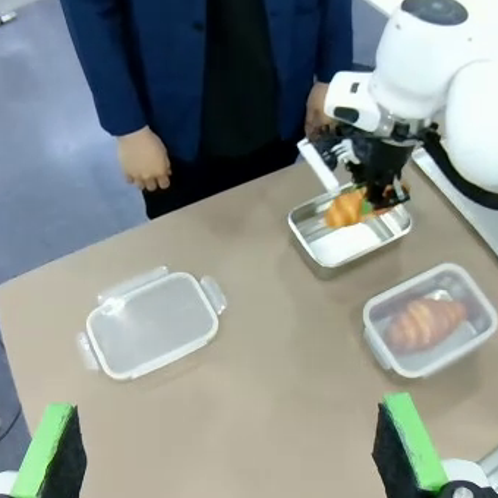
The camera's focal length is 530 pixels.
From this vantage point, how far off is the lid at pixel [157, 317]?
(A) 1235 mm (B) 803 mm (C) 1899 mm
(B) 803 mm
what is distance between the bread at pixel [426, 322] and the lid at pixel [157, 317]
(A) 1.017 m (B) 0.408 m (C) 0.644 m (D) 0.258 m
(B) 0.408 m
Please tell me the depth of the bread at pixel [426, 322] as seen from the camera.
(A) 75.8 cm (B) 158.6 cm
(A) 75.8 cm
